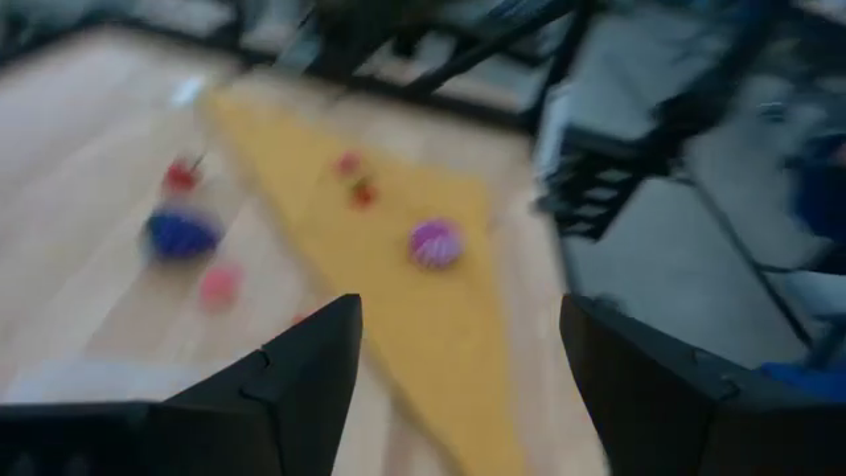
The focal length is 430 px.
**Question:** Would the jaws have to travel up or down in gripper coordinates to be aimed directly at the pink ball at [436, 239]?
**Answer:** down

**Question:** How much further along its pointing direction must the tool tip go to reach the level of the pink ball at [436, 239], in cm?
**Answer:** 32.1 centimeters

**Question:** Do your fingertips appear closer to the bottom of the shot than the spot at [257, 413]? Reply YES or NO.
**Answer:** NO

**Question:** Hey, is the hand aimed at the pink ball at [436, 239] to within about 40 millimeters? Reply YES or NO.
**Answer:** NO

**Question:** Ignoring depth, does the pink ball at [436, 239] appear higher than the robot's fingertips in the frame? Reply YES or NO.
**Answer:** YES

